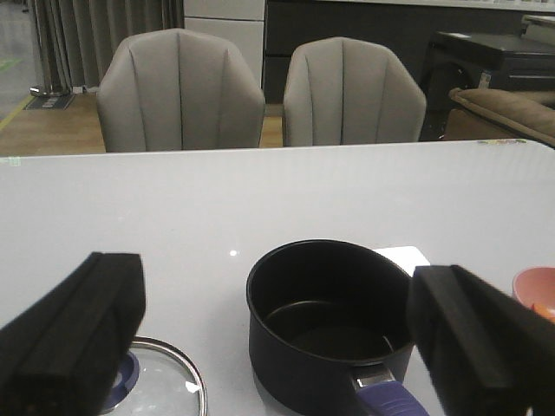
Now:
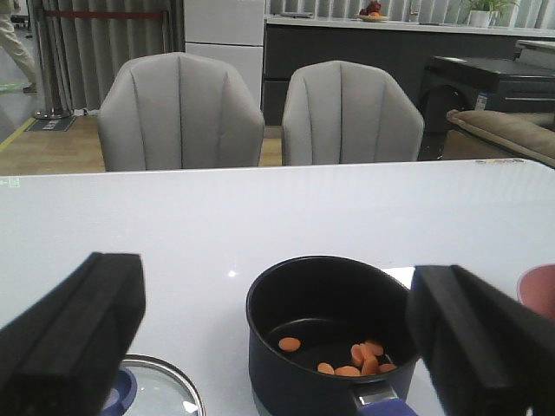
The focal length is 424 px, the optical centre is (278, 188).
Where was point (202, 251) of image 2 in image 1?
[203, 233]
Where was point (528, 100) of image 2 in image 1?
[533, 78]
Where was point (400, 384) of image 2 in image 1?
[397, 366]
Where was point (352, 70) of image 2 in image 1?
[354, 47]
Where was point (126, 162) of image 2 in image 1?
[126, 142]
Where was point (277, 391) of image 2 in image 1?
[276, 373]
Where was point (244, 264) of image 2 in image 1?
[244, 247]
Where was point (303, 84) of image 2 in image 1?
[305, 62]
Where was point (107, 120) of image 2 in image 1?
[106, 99]
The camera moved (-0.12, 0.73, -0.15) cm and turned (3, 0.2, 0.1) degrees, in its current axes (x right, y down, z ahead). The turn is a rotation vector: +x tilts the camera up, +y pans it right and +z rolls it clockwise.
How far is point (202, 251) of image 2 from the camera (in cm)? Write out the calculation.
Match in image 1: (203, 233)
Lens distortion: small
Corrected for the turn = (203, 233) rotated by (-3, -0.2, -0.1) degrees = (201, 256)
Disparity in y = 256 - 251 = 5 px, too small to triangulate
Estimated depth ≈ 63.6 cm
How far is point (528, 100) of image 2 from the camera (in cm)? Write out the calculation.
Match in image 1: (533, 78)
Lens distortion: small
Corrected for the turn = (533, 78) rotated by (-3, -0.2, -0.1) degrees = (528, 101)
Disparity in y = 101 - 100 = 1 px, too small to triangulate
Estimated depth ≈ 195.4 cm
